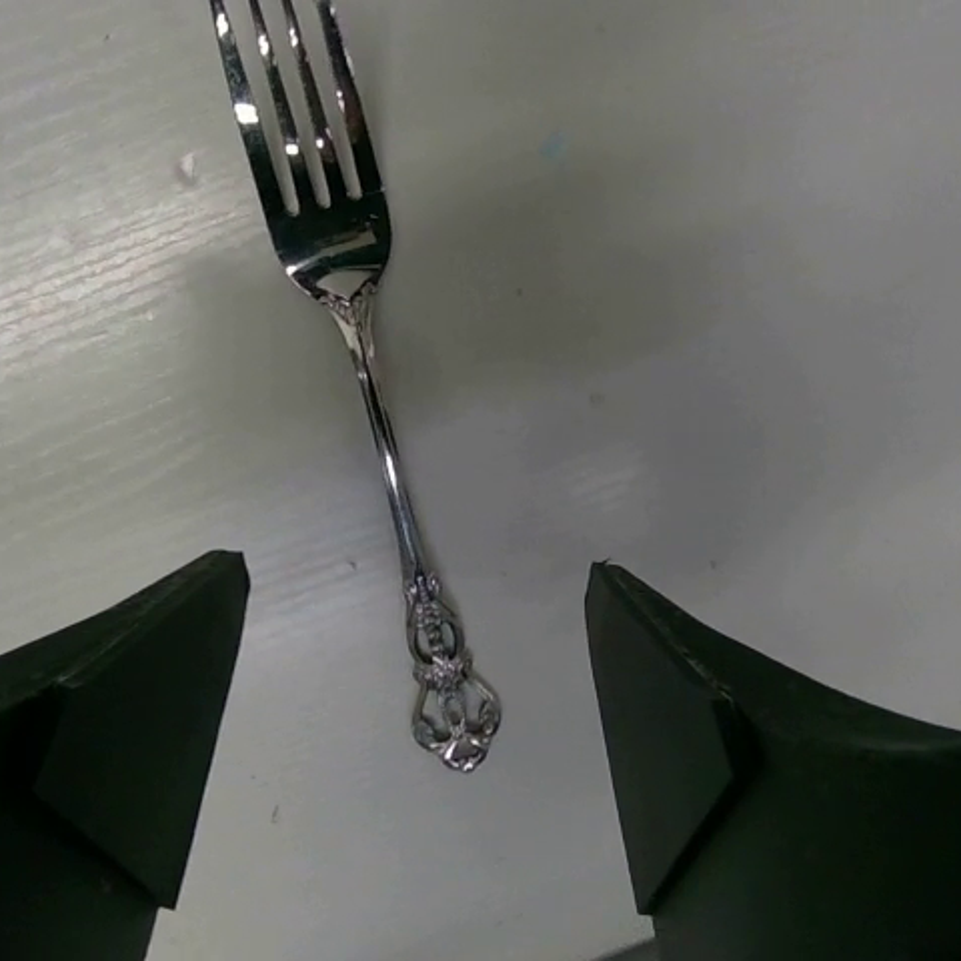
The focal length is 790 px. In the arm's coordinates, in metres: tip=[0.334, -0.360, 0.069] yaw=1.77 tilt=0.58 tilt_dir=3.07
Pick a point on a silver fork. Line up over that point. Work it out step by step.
Silver fork: at (333, 245)
Spot straight below the gripper: (385, 492)
Error right in the image: about -0.011 m
Error up in the image: about 0.058 m
Image right, in the arm's axes = (cos(yaw), sin(yaw)) = (cos(1.77), sin(1.77)) = (-0.198, 0.980)
Image up, in the arm's axes = (-sin(yaw), cos(yaw)) = (-0.980, -0.198)
Move = error right * image right + error up * image up = -0.011 * (-0.198, 0.980) + 0.058 * (-0.980, -0.198) = (-0.055, -0.022) m
New position = tip + move = (0.334, -0.360) + (-0.055, -0.022) = (0.279, -0.382) m
Length of the move = sqrt((-0.055)^2 + (-0.022)^2) = 0.059 m
Lined up before the move (within 0.02 m)? 0.059 >= 0.02, so no
